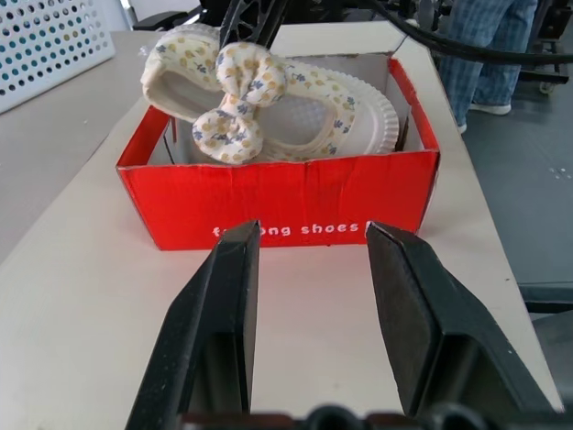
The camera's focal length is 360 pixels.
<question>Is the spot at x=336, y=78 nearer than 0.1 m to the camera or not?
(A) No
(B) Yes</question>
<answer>(A)</answer>
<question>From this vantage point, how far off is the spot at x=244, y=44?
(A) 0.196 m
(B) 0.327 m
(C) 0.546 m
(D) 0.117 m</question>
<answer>(A)</answer>
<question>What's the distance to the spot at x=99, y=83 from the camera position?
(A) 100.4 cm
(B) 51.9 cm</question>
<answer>(B)</answer>
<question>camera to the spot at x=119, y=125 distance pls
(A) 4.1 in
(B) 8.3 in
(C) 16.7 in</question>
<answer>(C)</answer>
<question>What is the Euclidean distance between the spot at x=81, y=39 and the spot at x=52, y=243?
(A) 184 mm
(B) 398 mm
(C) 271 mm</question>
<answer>(B)</answer>
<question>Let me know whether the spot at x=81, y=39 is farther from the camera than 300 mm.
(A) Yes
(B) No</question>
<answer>(A)</answer>
